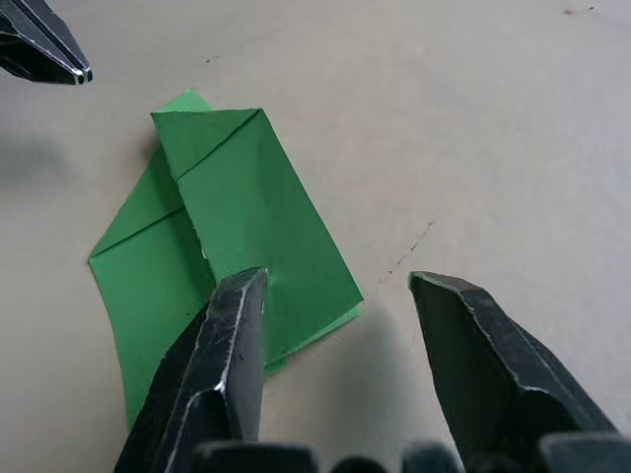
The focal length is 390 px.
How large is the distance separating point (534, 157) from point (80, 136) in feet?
0.613

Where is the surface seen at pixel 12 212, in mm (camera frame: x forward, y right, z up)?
(154, -123, 9)

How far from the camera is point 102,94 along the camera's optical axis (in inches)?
7.34

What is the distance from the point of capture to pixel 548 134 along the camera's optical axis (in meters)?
0.137

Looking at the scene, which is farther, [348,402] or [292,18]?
[292,18]

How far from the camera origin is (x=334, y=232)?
0.434ft

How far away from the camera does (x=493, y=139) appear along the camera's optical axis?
0.139m

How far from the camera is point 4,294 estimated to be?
13.4 cm

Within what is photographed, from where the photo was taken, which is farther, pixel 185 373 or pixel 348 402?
pixel 348 402

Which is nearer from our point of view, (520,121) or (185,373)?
(185,373)

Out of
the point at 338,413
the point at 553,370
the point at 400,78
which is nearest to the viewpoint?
the point at 553,370

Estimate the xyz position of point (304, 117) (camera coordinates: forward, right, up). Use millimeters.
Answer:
(163, -5, 49)

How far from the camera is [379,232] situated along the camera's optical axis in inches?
5.10

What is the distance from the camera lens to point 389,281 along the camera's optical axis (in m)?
0.119

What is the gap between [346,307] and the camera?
4.32 inches

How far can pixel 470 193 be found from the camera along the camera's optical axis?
0.130m

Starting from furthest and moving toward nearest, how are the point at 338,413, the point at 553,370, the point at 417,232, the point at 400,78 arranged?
the point at 400,78 → the point at 417,232 → the point at 338,413 → the point at 553,370

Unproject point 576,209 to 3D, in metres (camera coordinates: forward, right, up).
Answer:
(0.120, 0.082, 0.008)

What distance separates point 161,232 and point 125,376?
0.052 metres

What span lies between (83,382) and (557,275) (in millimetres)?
142

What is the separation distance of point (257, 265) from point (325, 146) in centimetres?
6.5

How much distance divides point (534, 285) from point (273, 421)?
0.082 m

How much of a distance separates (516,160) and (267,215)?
8.8 centimetres
